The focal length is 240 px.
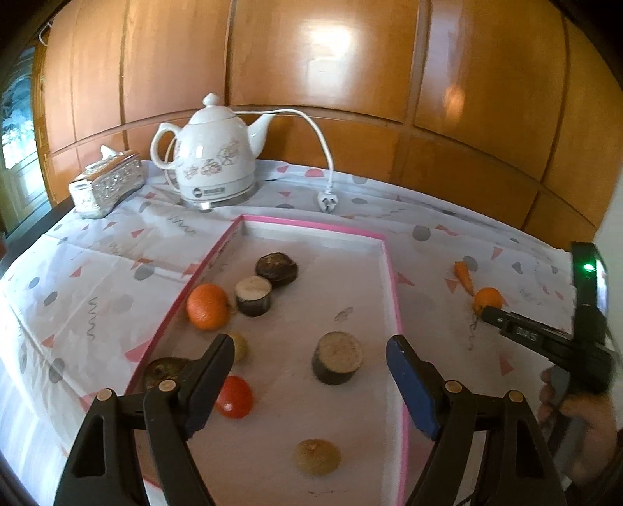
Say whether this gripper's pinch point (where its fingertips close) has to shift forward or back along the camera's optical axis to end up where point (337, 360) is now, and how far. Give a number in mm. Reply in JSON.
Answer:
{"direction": "forward", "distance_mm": 29}

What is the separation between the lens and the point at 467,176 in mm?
411

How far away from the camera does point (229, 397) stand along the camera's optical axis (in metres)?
0.135

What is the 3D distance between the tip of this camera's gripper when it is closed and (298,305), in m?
0.100

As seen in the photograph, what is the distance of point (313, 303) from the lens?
0.233 meters

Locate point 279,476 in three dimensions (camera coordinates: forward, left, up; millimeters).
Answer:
(114, 20, -135)

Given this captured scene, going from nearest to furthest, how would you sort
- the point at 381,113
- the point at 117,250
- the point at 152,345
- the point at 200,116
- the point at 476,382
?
the point at 152,345, the point at 476,382, the point at 117,250, the point at 200,116, the point at 381,113

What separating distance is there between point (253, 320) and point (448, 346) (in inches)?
7.77

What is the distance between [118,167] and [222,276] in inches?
16.14

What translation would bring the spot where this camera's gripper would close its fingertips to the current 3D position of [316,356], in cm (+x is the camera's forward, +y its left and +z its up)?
(3.3, -0.6, -2.6)

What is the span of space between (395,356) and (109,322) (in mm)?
270

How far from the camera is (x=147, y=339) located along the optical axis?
7.18 inches

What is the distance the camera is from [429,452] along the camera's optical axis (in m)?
0.128

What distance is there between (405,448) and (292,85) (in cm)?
55.3

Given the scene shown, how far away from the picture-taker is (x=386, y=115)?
377 mm

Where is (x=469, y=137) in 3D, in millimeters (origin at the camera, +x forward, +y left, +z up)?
(354, -331, 276)

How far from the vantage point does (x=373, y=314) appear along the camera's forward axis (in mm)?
228

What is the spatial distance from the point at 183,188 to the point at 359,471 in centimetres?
44.8

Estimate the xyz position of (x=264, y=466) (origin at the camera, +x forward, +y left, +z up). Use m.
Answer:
(0.118, 0.030, -0.130)

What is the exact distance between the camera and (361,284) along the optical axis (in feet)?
0.843

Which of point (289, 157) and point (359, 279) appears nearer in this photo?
point (359, 279)

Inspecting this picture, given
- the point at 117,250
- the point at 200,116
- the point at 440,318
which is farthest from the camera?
the point at 200,116

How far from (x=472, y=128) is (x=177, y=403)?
1.892ft

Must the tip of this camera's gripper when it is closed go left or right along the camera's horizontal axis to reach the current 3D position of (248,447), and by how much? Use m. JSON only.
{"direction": "left", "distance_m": 0.041}

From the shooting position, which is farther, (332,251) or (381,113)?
(381,113)

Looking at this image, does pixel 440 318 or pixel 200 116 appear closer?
pixel 440 318

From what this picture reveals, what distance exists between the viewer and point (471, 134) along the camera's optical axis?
348 millimetres
